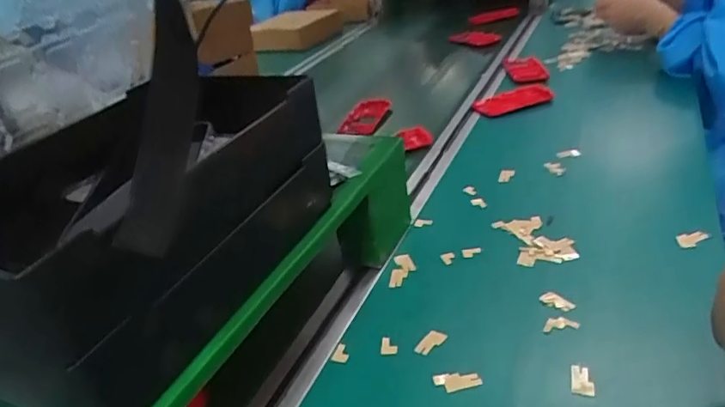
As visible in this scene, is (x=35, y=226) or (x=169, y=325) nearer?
(x=35, y=226)

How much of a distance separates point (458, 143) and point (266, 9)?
1.428m

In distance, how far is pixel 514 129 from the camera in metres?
0.814

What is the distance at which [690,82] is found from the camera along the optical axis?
0.840 meters

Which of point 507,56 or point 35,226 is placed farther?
point 507,56

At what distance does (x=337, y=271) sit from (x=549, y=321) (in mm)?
206

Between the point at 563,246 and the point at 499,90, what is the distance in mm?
427

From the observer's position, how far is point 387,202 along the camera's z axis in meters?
0.548

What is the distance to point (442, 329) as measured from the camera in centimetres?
47.5

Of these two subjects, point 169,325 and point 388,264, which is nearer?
point 169,325

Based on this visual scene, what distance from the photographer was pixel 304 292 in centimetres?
53.6

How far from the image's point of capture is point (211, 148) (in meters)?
0.416

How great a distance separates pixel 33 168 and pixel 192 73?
0.241 metres

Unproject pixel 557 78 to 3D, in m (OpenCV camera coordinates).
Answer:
(0.322, -0.206, 0.908)

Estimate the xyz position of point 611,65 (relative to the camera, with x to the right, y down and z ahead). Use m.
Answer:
(0.452, -0.250, 1.000)

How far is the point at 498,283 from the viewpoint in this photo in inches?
21.05

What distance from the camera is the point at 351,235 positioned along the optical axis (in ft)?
1.780

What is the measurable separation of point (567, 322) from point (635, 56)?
0.754 meters

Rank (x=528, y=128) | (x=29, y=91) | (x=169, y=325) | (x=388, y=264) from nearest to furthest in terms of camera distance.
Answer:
(x=29, y=91), (x=169, y=325), (x=388, y=264), (x=528, y=128)

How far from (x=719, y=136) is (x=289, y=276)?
2.611 feet

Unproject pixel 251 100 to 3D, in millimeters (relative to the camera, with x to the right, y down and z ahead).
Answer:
(-96, -89, 475)

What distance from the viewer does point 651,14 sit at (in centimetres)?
106.1

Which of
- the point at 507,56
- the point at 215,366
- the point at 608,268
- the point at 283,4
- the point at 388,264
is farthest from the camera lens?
the point at 283,4
